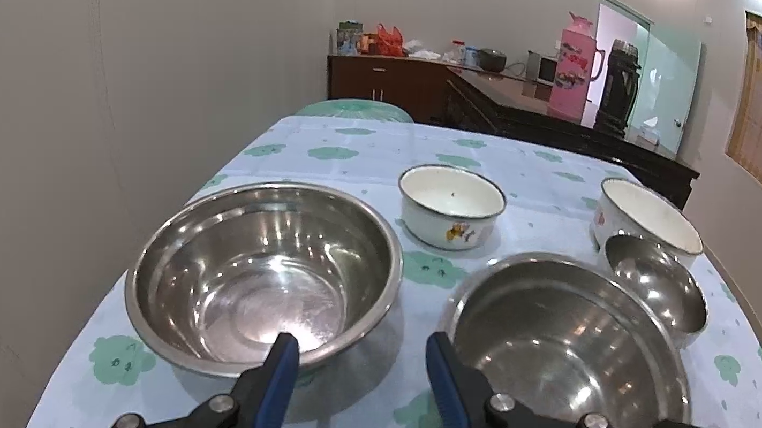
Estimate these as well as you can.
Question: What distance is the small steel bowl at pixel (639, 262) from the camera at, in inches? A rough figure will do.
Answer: The small steel bowl at pixel (639, 262) sits about 9 inches away.

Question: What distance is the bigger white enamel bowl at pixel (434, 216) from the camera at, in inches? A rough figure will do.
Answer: The bigger white enamel bowl at pixel (434, 216) sits about 11 inches away.

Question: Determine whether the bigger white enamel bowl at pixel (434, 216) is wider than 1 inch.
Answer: Yes.

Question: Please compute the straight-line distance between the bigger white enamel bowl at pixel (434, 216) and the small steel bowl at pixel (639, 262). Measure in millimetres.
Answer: About 208 millimetres apart.

